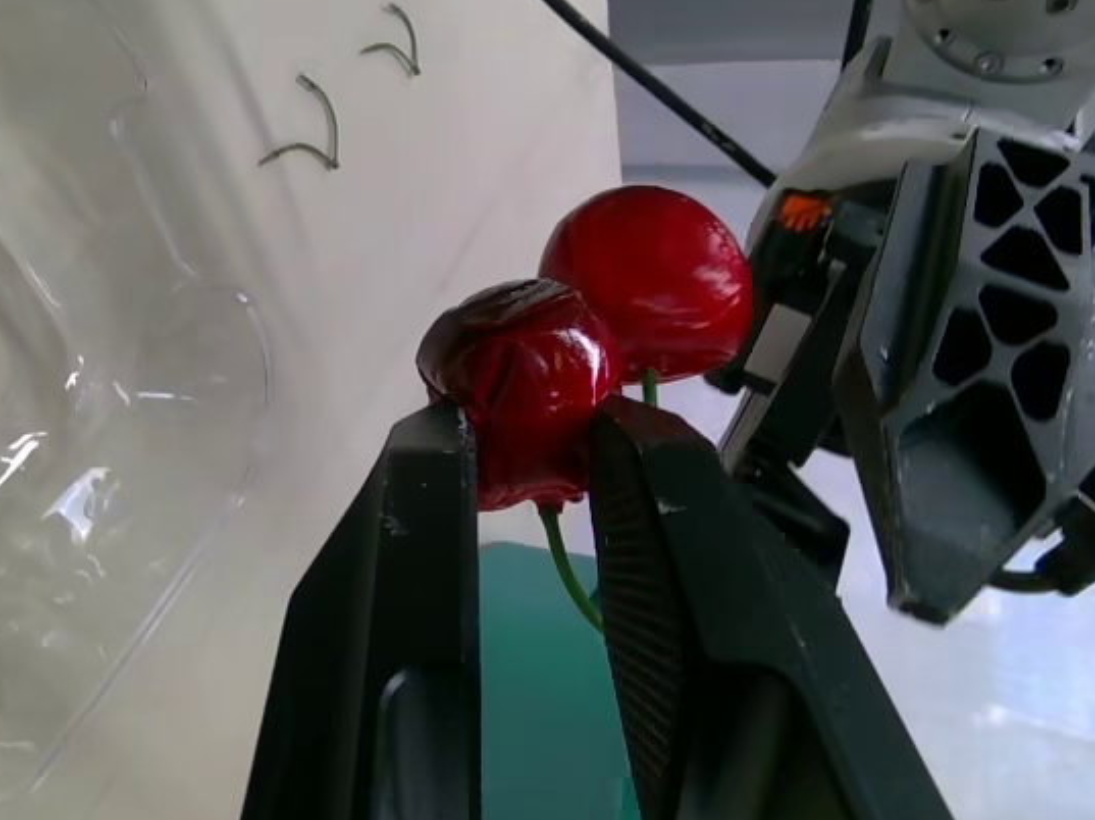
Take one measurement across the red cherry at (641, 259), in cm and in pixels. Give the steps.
Physical size ~ 3.0 cm
Endpoints: (592, 198), (724, 364)
Size in pixels = sqrt((724 - 592)**2 + (364 - 198)**2) = 212 px
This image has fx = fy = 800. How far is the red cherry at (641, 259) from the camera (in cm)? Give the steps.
Depth = focal length * physical size / size in pixels = 800 * 3.0 / 212 = 11.3 cm
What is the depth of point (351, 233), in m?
0.382
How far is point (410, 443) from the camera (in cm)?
8.2
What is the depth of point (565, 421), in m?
0.093
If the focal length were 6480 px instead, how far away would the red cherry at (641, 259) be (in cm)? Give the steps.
Depth = focal length * physical size / size in pixels = 6480 * 3.0 / 212 = 91.7 cm
